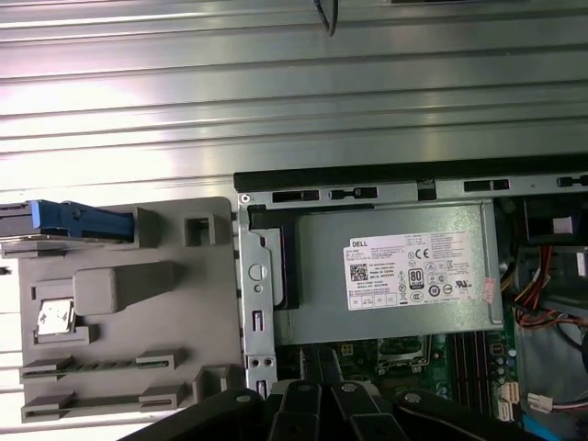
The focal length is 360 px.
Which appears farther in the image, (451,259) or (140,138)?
(140,138)

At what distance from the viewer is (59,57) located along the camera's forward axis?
1.246 ft

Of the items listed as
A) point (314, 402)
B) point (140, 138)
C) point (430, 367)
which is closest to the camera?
point (314, 402)

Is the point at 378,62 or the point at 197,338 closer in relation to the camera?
the point at 197,338

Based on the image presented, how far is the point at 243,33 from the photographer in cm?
38.3

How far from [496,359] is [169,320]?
0.321 metres

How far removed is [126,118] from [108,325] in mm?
213

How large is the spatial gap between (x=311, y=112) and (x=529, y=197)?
9.04 inches

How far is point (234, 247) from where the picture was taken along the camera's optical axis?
1.222 feet

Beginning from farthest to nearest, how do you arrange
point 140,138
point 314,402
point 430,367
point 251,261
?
point 140,138, point 430,367, point 251,261, point 314,402

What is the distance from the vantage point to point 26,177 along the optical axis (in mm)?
374

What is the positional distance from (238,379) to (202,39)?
1.155 ft

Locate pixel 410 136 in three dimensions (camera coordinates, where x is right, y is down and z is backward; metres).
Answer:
(0.122, -0.094, -0.381)

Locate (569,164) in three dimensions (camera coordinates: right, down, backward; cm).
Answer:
(16.2, -3.6, -21.1)

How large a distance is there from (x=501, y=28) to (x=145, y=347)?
0.500 m

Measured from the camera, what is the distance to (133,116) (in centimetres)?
37.8

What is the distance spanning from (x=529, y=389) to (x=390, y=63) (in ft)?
1.195

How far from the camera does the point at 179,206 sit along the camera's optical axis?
0.367m

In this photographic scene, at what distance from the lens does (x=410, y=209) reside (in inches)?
8.55

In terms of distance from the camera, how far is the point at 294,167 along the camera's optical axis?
37.7 cm

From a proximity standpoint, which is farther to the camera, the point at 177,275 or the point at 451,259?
the point at 177,275

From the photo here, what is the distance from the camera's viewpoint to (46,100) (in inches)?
14.87

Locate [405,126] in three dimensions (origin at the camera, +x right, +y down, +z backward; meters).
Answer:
(0.118, -0.105, -0.382)
